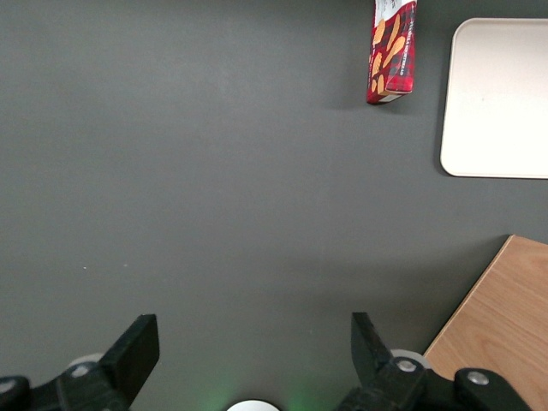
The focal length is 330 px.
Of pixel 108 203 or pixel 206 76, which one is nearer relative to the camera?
pixel 206 76

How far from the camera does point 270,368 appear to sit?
68.4 centimetres

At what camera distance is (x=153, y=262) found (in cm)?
65.2

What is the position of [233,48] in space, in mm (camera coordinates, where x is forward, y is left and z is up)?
(582, 76, 284)

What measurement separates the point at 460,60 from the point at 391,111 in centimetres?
14.1

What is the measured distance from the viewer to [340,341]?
671 mm

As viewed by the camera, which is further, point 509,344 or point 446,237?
point 446,237

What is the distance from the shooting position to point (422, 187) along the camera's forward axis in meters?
0.616

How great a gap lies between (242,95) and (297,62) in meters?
0.113

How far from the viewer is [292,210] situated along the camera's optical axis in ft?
2.062

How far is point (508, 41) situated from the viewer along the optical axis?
1.859 feet

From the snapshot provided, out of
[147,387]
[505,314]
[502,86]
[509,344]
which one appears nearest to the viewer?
[509,344]

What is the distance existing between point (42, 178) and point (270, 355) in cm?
56.5

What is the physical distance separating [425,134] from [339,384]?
1.720ft

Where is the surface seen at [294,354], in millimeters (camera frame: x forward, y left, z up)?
(678, -38, -297)

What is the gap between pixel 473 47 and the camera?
0.568 metres

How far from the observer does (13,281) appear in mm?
666

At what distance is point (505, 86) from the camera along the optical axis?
22.79 inches

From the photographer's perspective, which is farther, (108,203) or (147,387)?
(147,387)

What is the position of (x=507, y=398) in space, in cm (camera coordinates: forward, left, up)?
(8.7, -6.1, -5.0)

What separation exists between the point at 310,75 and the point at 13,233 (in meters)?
0.646

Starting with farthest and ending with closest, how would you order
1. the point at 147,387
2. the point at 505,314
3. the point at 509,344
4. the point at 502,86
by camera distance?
the point at 147,387 → the point at 502,86 → the point at 505,314 → the point at 509,344

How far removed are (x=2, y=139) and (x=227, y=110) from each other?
428 millimetres
